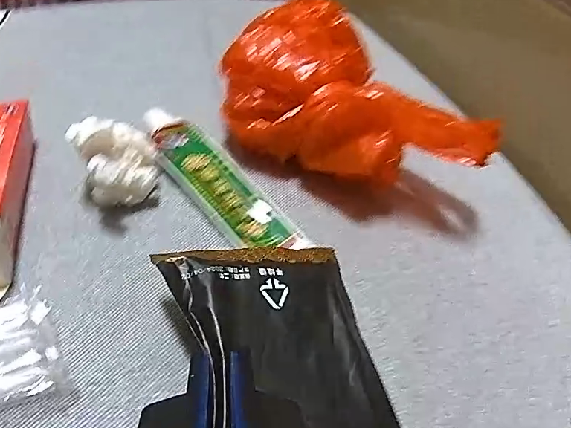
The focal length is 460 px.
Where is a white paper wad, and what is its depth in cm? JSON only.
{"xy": [114, 158], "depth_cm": 18.5}
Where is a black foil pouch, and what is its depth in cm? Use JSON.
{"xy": [285, 317], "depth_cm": 14.1}
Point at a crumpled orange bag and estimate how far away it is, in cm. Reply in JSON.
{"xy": [323, 94], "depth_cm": 18.7}
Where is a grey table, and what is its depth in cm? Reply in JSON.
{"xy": [516, 362], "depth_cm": 15.2}
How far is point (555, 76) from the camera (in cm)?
21.6
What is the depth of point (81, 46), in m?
0.320
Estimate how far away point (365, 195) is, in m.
0.213
